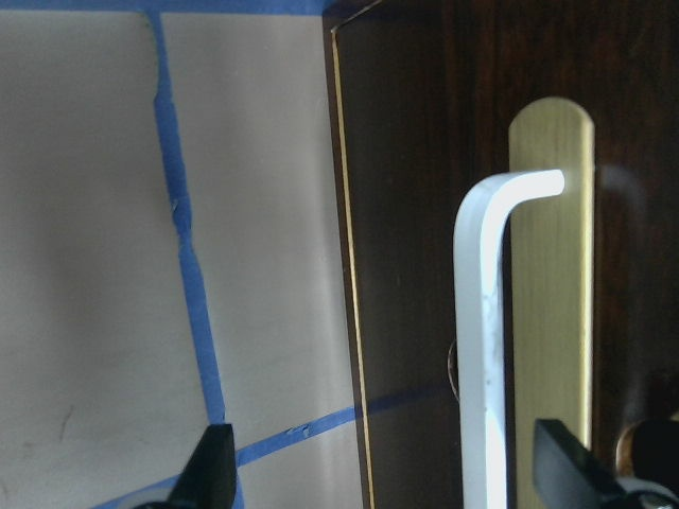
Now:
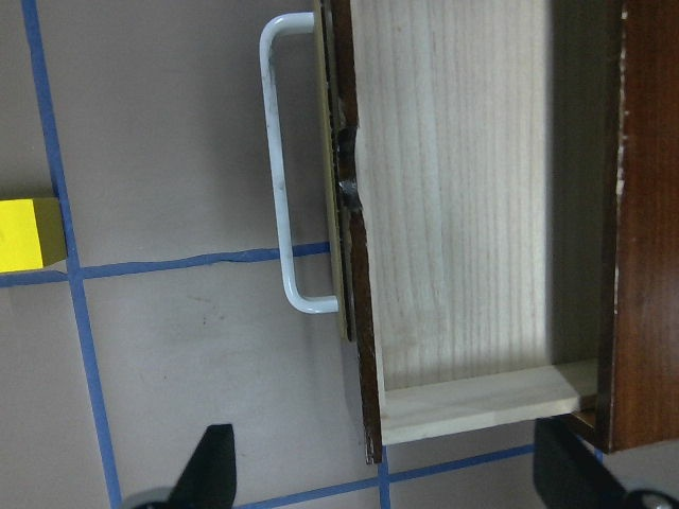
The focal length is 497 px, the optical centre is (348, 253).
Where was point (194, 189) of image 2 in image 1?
out of view
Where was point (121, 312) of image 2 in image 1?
out of view
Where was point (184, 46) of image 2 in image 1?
out of view
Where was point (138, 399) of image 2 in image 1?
out of view
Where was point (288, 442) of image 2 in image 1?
out of view
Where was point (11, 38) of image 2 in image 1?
out of view
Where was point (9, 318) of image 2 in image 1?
out of view
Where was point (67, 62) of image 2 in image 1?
out of view
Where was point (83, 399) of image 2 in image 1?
out of view
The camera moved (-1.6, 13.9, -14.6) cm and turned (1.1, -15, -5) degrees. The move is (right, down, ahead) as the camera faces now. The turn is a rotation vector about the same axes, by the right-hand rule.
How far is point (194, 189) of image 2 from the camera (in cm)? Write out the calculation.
Same point in image 1: out of view, so can't triangulate
Estimated depth ~ 40.7 cm
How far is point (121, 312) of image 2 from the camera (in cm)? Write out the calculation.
Same point in image 1: out of view, so can't triangulate
Estimated depth ~ 41.3 cm
